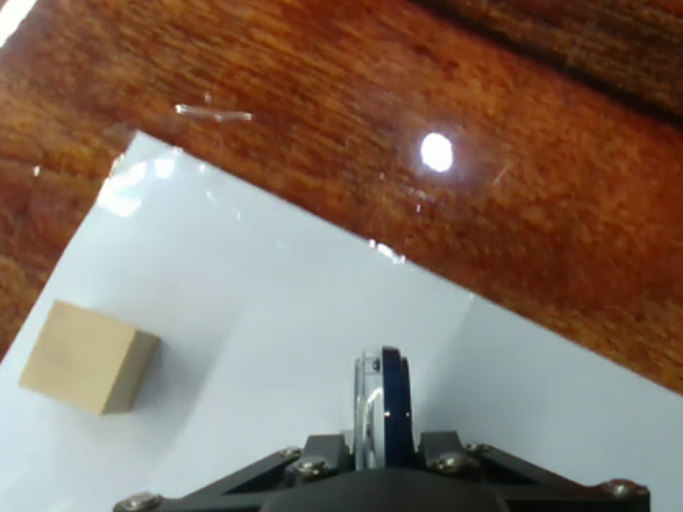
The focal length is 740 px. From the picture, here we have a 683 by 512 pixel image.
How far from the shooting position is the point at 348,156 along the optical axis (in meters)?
0.297

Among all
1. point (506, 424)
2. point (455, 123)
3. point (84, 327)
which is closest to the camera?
point (84, 327)

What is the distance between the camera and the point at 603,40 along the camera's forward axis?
303 mm

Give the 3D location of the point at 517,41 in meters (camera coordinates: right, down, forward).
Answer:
(0.074, -0.090, 0.304)

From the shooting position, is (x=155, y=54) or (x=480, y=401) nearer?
(x=480, y=401)

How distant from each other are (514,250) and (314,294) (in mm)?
80

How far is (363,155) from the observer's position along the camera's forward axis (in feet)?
0.974

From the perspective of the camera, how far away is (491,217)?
29.1 centimetres

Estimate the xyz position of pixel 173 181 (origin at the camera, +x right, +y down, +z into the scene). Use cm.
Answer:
(-6.6, -2.9, 29.7)

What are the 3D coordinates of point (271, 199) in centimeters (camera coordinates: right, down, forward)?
(-2.7, -2.2, 29.4)

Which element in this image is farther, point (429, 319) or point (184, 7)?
point (184, 7)

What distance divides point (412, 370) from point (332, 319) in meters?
0.036

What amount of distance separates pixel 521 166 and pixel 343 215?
7.4 centimetres

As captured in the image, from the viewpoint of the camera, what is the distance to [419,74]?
0.302 metres

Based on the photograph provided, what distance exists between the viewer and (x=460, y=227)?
0.291 meters

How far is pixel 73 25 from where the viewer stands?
30.9 cm

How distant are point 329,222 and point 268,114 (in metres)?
0.051

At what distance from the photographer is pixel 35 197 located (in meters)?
0.297

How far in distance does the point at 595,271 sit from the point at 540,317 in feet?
0.094

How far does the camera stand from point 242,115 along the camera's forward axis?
0.986ft

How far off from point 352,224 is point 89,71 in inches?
4.82

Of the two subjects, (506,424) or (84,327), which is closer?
(84,327)

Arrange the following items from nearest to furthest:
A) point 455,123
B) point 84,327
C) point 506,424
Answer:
point 84,327 < point 506,424 < point 455,123
